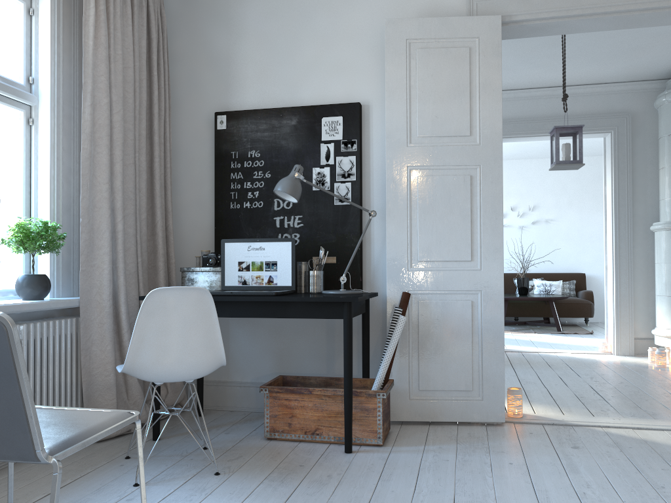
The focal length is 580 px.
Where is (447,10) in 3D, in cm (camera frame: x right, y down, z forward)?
(67, -151, 347)

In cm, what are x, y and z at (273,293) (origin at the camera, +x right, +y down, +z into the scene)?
(-31, 16, 295)

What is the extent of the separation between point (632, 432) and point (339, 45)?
2807 mm

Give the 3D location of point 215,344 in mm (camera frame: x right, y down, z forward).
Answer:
(-526, 362, 2544)

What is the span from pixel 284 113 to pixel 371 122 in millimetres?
552

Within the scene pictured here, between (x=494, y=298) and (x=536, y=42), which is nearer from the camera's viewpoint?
(x=494, y=298)

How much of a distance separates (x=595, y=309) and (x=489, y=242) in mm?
7422

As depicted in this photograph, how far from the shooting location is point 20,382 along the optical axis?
1.33m

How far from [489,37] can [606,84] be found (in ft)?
10.9

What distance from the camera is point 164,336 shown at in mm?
2427

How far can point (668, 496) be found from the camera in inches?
89.4

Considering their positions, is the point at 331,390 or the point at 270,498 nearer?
the point at 270,498

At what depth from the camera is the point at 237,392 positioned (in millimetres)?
3707

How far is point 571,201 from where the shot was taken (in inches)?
390

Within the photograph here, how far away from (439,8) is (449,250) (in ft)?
4.80

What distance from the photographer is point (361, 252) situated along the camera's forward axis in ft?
11.5

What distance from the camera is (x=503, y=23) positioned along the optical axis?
3402mm

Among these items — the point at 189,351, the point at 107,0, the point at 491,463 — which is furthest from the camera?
the point at 107,0

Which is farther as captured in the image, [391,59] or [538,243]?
[538,243]

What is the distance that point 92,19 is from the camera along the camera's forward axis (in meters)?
2.98

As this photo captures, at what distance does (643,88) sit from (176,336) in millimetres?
5608

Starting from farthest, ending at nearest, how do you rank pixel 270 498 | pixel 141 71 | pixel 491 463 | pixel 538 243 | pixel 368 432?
pixel 538 243 → pixel 141 71 → pixel 368 432 → pixel 491 463 → pixel 270 498

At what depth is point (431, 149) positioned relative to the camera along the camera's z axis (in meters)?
3.34
